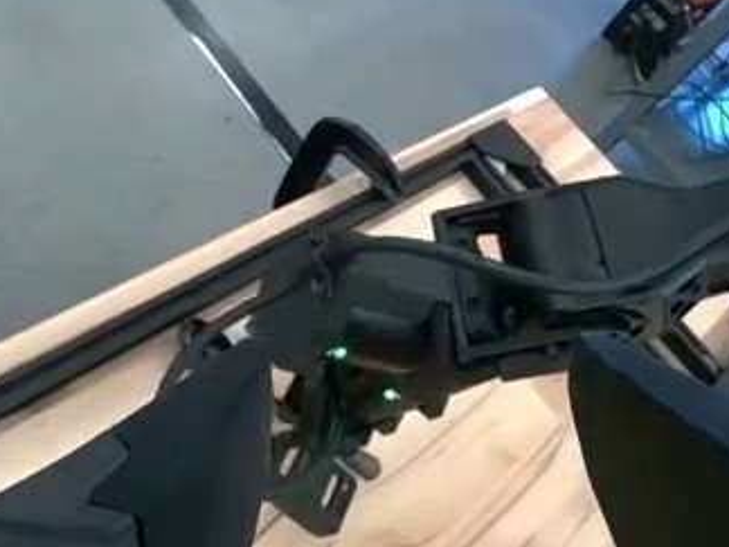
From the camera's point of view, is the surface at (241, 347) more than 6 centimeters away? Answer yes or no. Yes
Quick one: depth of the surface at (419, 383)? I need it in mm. Somewhere near 356 millimeters.
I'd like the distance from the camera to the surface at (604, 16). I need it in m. 2.733 meters.
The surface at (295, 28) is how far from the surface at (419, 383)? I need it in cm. I get 183.8 centimeters.
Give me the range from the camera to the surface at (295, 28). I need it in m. I'd say 2.022 meters.
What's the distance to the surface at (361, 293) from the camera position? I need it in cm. Looks like 32.2 centimeters.
